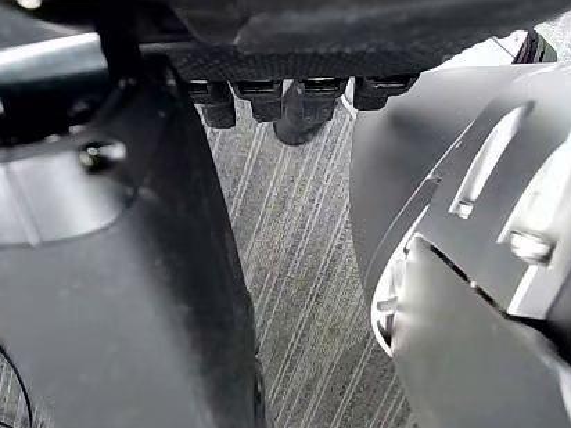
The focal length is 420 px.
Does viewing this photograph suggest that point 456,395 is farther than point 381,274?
No

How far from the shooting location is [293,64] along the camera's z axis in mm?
84

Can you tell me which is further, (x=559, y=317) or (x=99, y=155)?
(x=559, y=317)

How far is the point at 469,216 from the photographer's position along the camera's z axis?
0.425 ft

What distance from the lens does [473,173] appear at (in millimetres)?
135

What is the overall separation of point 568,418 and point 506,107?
0.318 feet

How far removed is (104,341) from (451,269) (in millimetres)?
100

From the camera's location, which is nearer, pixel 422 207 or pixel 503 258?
pixel 503 258

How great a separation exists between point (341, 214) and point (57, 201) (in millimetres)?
603

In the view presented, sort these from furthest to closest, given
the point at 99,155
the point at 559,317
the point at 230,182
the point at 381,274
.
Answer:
the point at 230,182
the point at 381,274
the point at 559,317
the point at 99,155

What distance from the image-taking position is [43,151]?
0.045m

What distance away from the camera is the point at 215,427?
0.219 feet

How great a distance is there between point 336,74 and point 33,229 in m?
0.072

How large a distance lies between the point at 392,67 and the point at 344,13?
4.2 centimetres

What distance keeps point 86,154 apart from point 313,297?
649mm

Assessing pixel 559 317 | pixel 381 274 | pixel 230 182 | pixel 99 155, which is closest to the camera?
pixel 99 155

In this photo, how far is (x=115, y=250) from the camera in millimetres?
49

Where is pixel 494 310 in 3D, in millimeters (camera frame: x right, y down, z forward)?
(51, 24, 104)

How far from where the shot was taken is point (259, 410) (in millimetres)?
87

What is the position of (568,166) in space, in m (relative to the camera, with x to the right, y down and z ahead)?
(0.073, -0.012, 0.109)

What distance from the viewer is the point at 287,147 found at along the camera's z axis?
61.9cm

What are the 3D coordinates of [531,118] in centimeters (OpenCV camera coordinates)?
(7.5, -2.9, 12.7)

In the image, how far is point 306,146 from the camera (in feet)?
2.021
